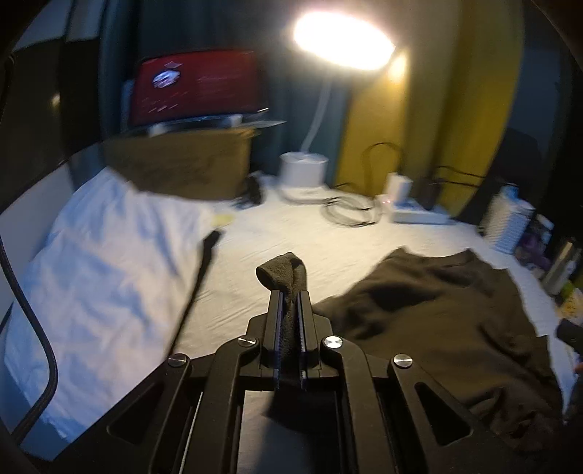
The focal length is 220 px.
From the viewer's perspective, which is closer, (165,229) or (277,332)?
(277,332)

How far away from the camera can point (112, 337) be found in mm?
140

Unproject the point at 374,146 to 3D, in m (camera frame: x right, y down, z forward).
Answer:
(0.171, -0.194, 0.404)

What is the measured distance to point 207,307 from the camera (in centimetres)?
22.0

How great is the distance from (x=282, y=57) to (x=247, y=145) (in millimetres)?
193

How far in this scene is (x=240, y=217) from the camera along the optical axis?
35.6 centimetres

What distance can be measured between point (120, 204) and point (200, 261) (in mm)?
141

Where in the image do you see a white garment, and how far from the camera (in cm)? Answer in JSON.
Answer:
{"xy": [98, 277], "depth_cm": 17.1}

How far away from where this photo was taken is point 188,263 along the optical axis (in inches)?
9.23

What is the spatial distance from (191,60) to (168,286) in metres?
0.402

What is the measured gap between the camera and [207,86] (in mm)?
306

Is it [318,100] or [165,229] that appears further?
[318,100]

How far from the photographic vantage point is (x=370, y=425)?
0.038 metres

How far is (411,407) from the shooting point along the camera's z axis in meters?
0.041

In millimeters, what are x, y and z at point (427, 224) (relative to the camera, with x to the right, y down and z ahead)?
(305, -39, 435)

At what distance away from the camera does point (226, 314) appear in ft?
0.716

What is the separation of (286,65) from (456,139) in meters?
0.388

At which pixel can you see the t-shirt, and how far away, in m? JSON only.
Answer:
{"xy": [437, 310], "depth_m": 0.243}
